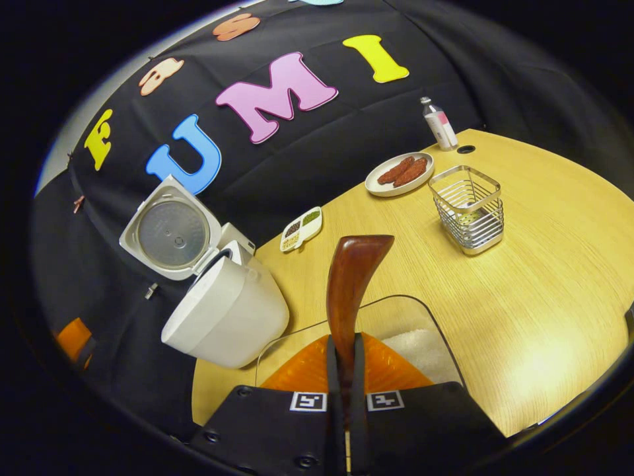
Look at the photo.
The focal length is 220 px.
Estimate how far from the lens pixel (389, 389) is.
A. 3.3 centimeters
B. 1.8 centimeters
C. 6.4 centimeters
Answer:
C
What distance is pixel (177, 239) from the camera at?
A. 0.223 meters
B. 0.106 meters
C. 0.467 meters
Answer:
C
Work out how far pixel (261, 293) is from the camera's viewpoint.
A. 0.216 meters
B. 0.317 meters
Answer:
B
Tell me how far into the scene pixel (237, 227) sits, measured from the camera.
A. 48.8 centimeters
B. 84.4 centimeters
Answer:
B
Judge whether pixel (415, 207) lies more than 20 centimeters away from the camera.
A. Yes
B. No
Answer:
A
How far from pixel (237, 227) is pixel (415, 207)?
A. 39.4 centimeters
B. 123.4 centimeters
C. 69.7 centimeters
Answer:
C
